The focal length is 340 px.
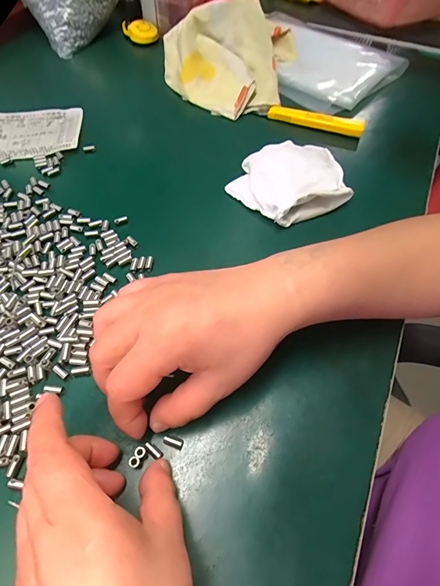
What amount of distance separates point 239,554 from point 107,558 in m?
0.089

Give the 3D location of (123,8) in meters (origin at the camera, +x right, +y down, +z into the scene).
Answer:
(-0.147, -0.435, 0.522)

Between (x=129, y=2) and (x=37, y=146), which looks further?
(x=129, y=2)

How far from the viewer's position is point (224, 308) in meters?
0.188

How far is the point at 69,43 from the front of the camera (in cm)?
49.7

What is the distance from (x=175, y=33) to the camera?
0.443 m

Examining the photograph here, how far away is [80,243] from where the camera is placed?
12.00 inches

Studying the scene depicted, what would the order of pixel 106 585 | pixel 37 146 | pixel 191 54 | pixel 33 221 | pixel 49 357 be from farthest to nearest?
1. pixel 191 54
2. pixel 37 146
3. pixel 33 221
4. pixel 49 357
5. pixel 106 585

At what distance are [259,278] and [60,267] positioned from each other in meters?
0.176

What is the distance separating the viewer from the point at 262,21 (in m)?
0.450

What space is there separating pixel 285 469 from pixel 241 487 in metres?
0.030

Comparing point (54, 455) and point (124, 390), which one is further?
point (124, 390)

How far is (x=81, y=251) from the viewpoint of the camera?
300 mm

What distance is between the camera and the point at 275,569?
0.613 feet

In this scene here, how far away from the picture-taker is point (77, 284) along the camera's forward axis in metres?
0.281

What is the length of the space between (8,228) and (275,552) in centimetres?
32.8

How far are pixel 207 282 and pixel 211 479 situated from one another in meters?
0.123

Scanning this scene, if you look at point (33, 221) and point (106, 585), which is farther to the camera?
point (33, 221)

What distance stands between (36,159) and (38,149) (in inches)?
0.78

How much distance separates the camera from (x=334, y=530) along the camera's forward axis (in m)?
0.198

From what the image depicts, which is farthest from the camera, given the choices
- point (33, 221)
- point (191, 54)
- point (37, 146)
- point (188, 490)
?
point (191, 54)

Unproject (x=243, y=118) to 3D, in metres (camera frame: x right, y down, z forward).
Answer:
(0.029, -0.218, 0.426)

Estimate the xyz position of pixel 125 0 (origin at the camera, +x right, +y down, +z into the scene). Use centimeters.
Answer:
(-14.2, -44.0, 51.3)
